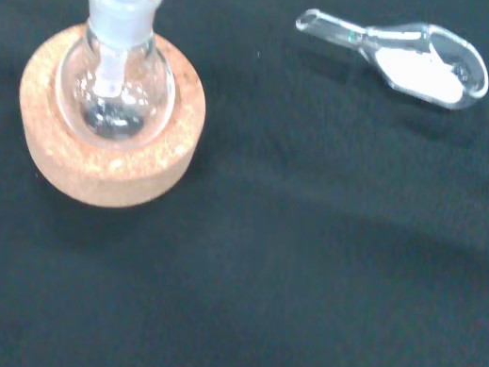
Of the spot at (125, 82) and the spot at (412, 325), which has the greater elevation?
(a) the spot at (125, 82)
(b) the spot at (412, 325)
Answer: a
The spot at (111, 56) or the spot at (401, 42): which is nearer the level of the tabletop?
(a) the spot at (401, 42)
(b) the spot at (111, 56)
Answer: a
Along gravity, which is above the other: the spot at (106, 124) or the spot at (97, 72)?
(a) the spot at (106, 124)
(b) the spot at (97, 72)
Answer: b
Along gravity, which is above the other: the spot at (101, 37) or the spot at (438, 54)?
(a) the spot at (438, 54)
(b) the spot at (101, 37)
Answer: b
